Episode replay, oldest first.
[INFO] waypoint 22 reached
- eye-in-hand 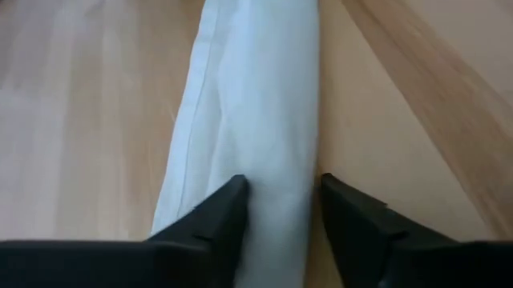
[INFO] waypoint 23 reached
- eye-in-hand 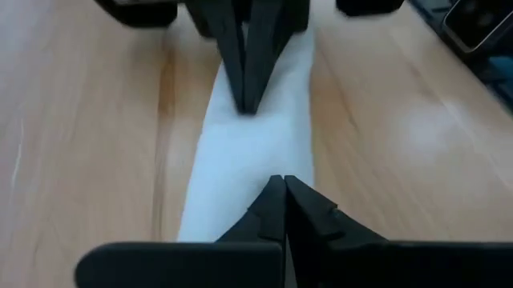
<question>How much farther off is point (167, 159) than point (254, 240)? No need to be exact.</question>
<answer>9 centimeters</answer>
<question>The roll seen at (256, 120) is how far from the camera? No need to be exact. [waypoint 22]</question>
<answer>12 centimeters</answer>
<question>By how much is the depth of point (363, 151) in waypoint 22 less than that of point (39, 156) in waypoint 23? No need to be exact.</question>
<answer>4 centimeters</answer>
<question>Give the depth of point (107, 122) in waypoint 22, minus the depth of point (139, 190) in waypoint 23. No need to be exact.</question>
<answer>6 centimeters</answer>
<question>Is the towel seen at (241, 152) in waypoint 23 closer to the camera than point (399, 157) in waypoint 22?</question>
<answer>No</answer>
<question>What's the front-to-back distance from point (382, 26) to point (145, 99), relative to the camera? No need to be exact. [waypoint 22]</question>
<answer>6 centimeters</answer>
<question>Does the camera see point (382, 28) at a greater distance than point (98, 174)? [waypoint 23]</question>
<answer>Yes</answer>
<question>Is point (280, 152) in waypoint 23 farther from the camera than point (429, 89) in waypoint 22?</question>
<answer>Yes</answer>
